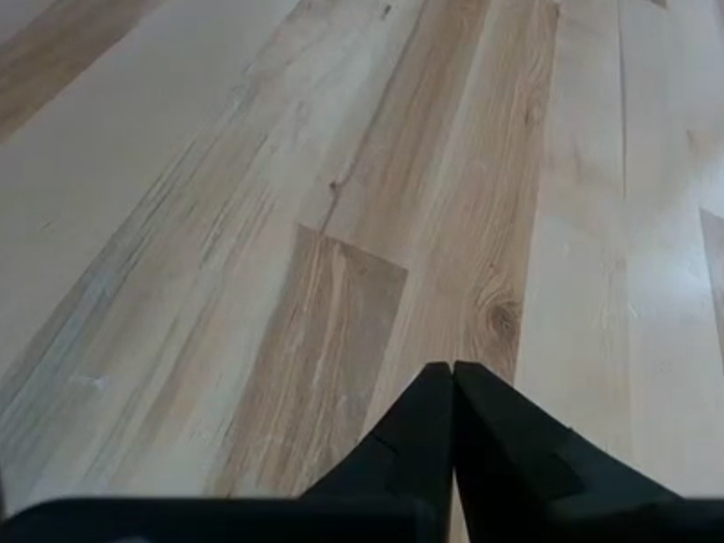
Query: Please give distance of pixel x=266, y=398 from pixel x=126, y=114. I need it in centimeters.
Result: 11.4 cm
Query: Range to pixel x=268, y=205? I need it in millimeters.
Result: 201 mm
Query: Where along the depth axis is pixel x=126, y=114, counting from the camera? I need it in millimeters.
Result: 207 mm
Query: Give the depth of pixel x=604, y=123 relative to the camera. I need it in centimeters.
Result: 30.2 cm
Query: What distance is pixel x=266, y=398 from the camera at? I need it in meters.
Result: 0.161 m
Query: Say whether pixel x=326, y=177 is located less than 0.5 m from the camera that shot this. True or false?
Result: true
